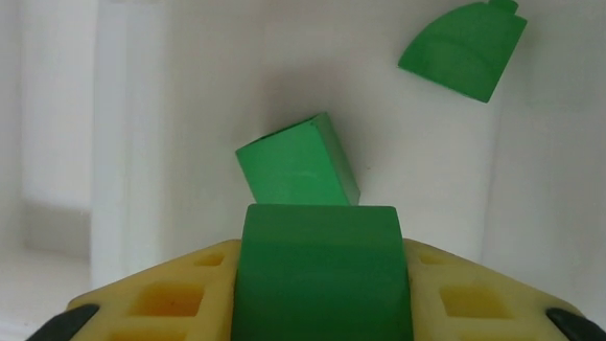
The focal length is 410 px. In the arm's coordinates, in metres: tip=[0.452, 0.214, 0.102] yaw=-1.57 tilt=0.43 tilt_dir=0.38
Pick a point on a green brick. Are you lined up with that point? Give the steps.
Green brick: pixel (319, 282)
Spot straight below the gripper: (320, 262)
Gap right in the picture ≈ 0.003 m
Gap up in the picture ≈ 0.006 m (measured parallel to the ground, though from here the point appears below the landing spot)
Picture right, in the arm's axes = (cos(yaw), sin(yaw)) = (cos(-1.57), sin(-1.57)) = (0.001, -1.000)
Picture up, in the arm's axes = (-sin(yaw), cos(yaw)) = (1.000, 0.001)
Move = gap right × picture right + gap up × picture up = 0.003 × (0.001, -1.000) + 0.006 × (1.000, 0.001) = (0.006, -0.003) m
New position = tip + move = (0.452, 0.214) + (0.006, -0.003) = (0.458, 0.211) m
Length of the move = √(0.006² + (-0.003)²) = 0.007 m
Lined up (within 0.02 m)? 0.007 < 0.02, so yes
